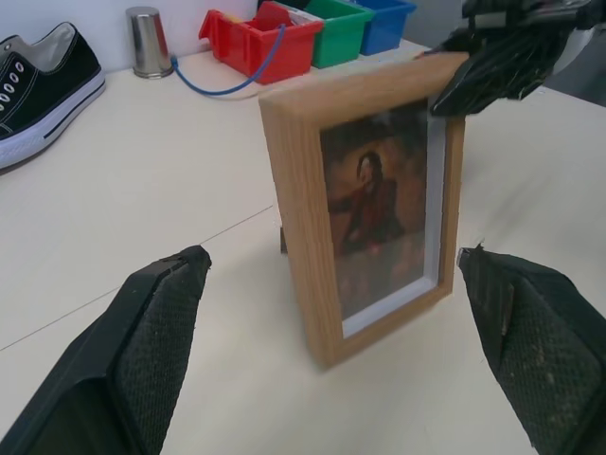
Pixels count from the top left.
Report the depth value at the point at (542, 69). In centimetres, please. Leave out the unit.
21.1
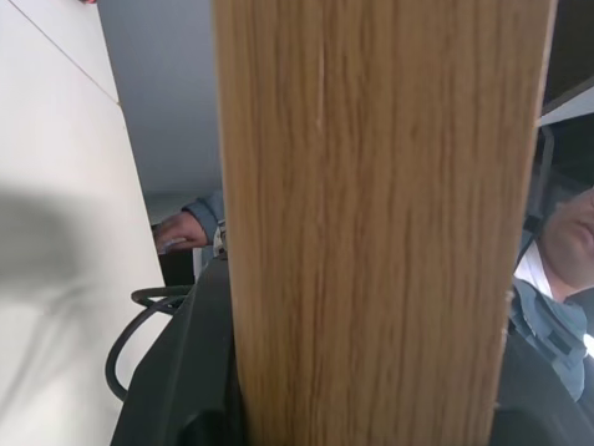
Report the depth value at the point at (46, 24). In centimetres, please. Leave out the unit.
48.8
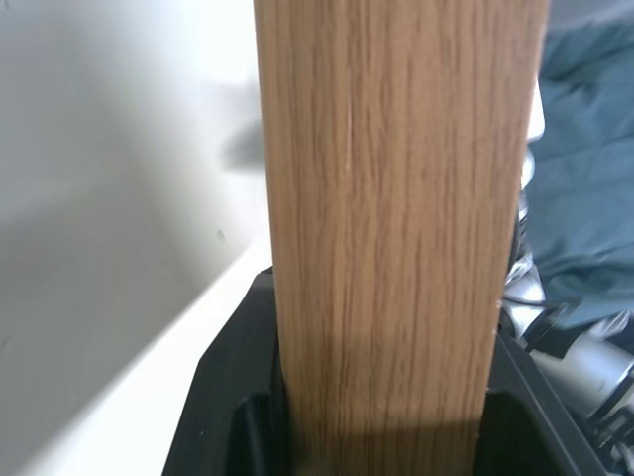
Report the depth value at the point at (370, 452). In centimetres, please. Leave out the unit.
5.7
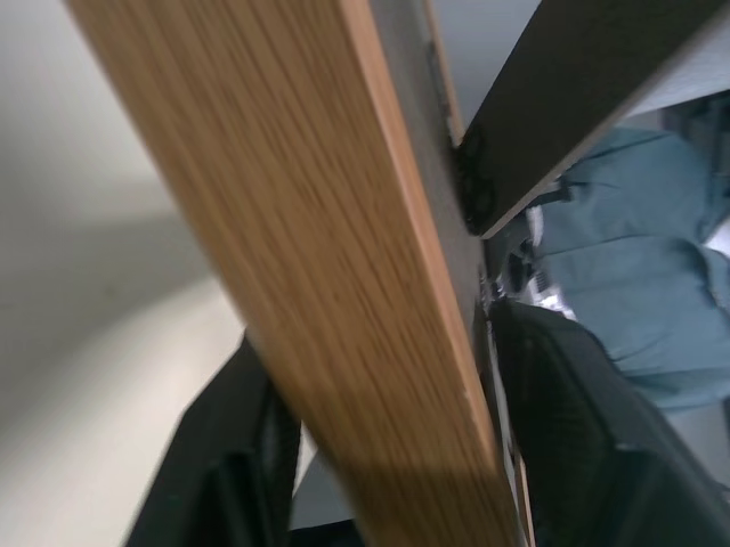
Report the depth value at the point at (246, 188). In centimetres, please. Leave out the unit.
5.4
